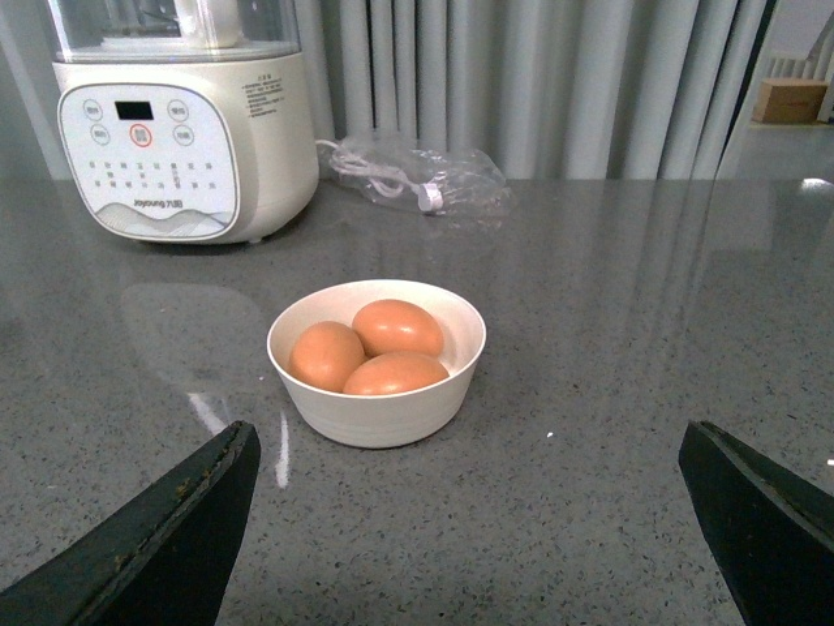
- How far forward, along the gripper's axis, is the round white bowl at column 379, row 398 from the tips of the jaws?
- Around 4.4 in
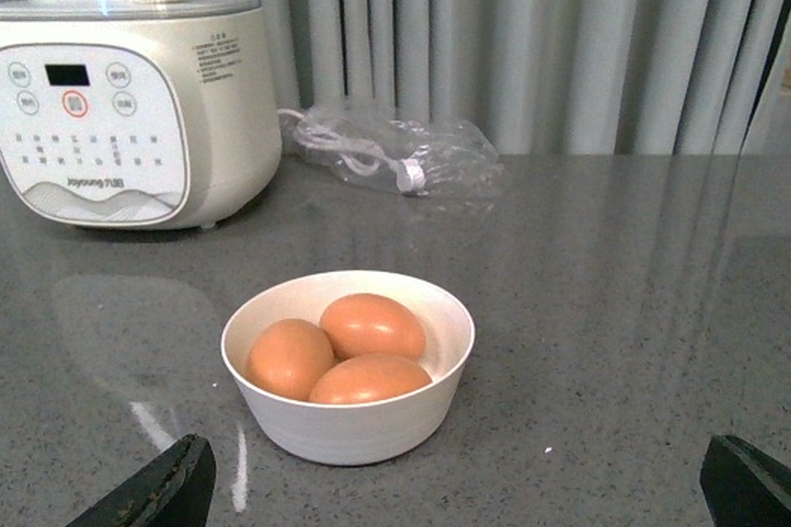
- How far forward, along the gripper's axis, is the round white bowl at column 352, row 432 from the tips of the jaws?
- Around 4.6 in
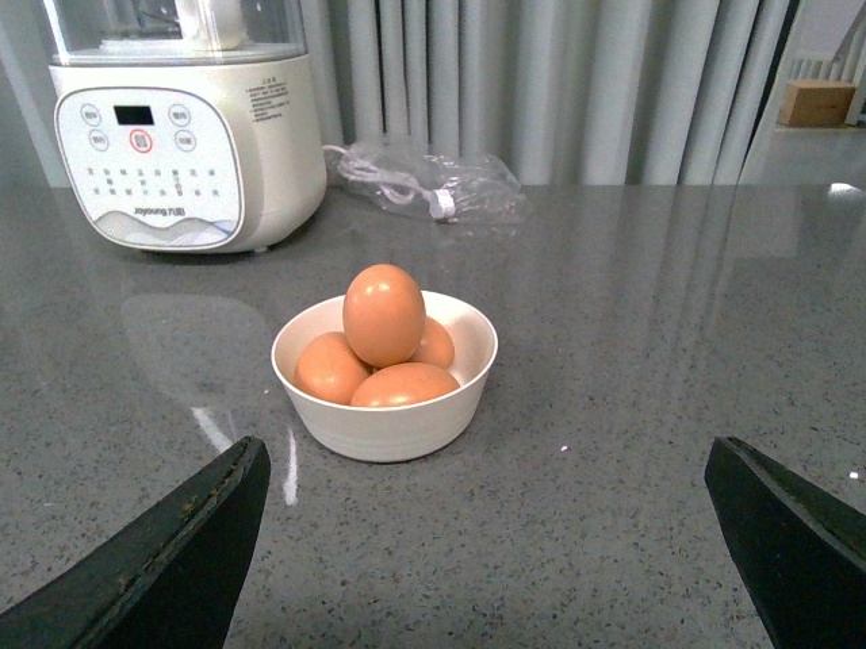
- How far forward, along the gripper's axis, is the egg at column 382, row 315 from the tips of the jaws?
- Around 6.1 in
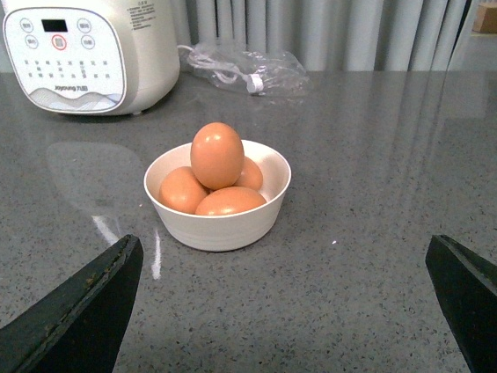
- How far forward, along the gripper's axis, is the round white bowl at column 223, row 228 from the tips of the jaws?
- Around 4.6 in
